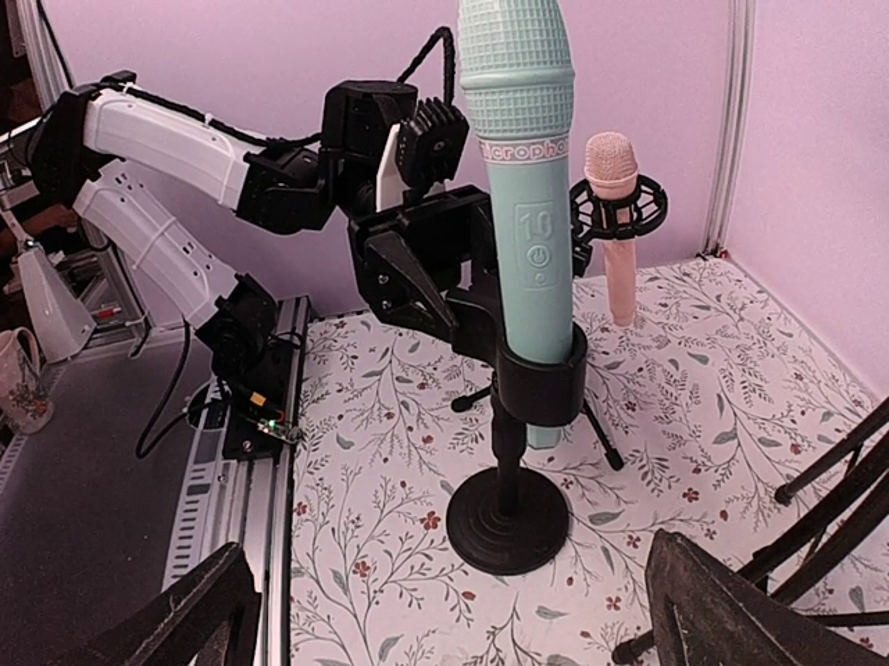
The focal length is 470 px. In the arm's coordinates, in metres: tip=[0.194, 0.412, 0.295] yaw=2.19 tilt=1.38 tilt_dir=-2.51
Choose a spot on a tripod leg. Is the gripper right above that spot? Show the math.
Tripod leg: pixel (818, 507)
Spot straight below the gripper: below the picture
Gap right in the picture: about 0.172 m
Gap up in the picture: about 0.040 m
Picture right, in the arm's axes = (cos(yaw), sin(yaw)) = (cos(2.19), sin(2.19)) = (-0.580, 0.814)
Picture up, in the arm's axes = (-sin(yaw), cos(yaw)) = (-0.814, -0.580)
Move = gap right * picture right + gap up * picture up = 0.172 * (-0.580, 0.814) + 0.040 * (-0.814, -0.580) = (-0.132, 0.117) m
Goal = tip + move = (0.194, 0.412) + (-0.132, 0.117) = (0.062, 0.529) m
Distance to move = sqrt((-0.132)^2 + 0.117^2) = 0.176 m
Lined up (within 0.02 m)? 0.176 >= 0.02, so no
